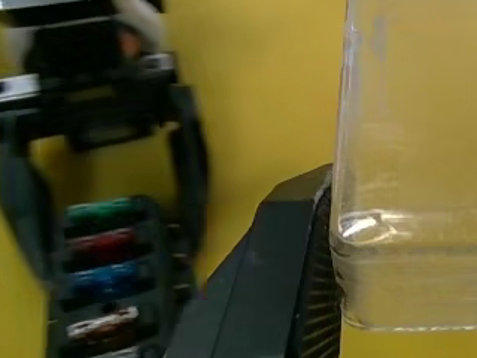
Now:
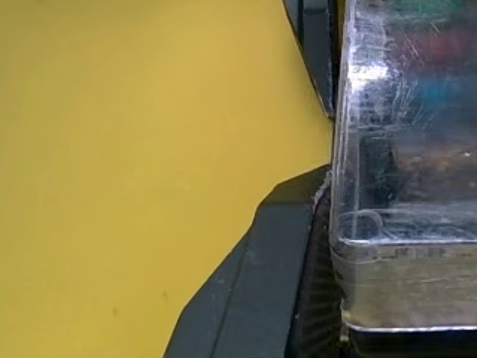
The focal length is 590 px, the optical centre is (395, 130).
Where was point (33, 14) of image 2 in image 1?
out of view
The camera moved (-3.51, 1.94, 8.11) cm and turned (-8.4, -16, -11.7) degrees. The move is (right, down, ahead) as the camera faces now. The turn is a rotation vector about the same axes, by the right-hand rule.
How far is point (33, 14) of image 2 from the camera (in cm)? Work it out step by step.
In image 1: out of view, so can't triangulate
Depth ≈ 18.8 cm
